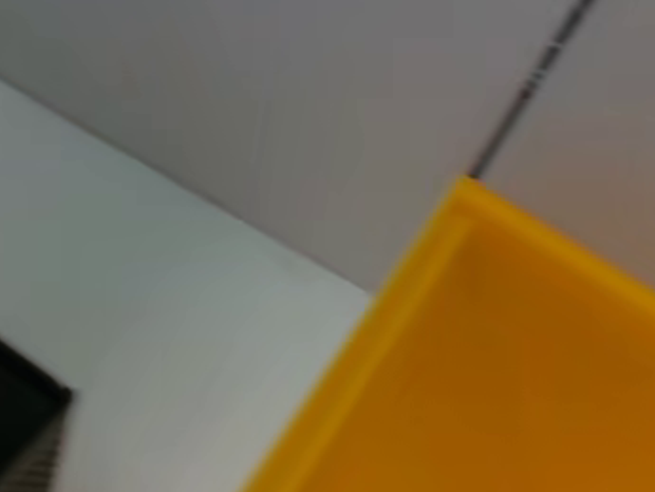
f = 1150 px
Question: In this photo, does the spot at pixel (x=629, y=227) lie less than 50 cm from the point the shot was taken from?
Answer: Yep

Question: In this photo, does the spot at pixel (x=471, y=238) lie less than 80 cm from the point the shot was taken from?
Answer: Yep

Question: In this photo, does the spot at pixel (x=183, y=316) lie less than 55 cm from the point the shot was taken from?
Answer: Yep

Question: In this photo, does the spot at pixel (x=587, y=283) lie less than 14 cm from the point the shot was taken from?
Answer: Nope

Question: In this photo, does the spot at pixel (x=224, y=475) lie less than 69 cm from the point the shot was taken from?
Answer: Yep

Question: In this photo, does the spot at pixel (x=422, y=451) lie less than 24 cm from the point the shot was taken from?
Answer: Nope

